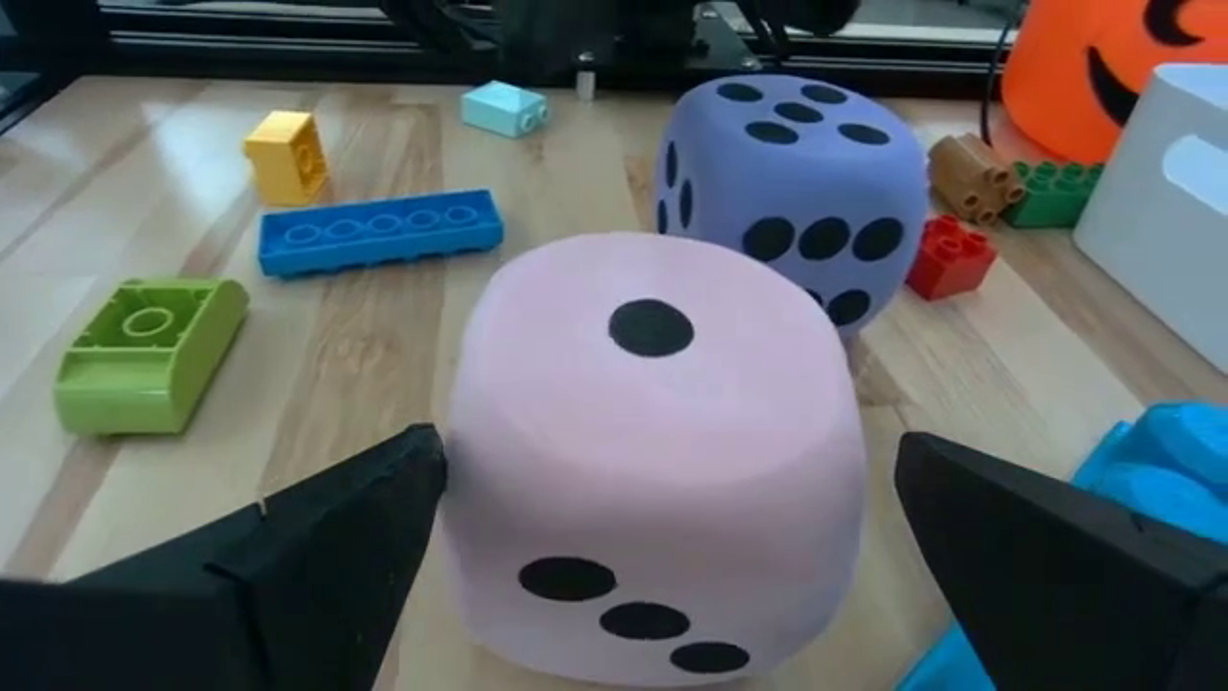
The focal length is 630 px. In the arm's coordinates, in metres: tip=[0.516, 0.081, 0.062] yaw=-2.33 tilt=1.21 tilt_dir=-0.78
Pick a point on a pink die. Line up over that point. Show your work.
Pink die: pixel (653, 442)
Where the gripper would land: (675, 454)
Gap right in the image ≈ -0.004 m
Gap up in the image ≈ -0.003 m
Image right, in the arm's axes = (cos(yaw), sin(yaw)) = (cos(-2.33), sin(-2.33)) = (-0.688, -0.725)
Image up, in the arm's axes = (-sin(yaw), cos(yaw)) = (0.725, -0.688)
Move = gap right × image right + gap up × image up = -0.004 × (-0.688, -0.725) + (-0.003) × (0.725, -0.688) = (0.001, 0.005) m
New position = tip + move = (0.516, 0.081) + (0.001, 0.005) = (0.517, 0.086) m
Distance to move = √(0.001² + 0.005²) = 0.005 m
Lined up before the move (within 0.02 m)? 0.005 < 0.02, so yes
